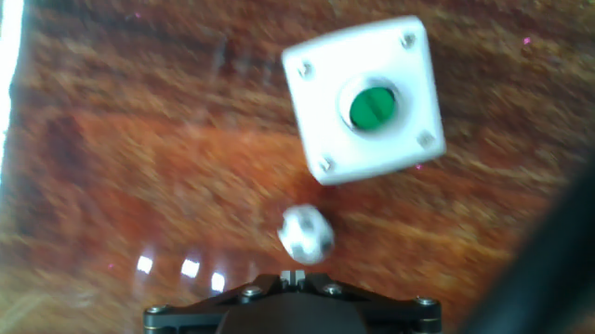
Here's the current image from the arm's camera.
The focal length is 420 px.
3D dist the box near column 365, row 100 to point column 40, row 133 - 22 cm
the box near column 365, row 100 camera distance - 20 cm
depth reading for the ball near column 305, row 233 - 28 cm
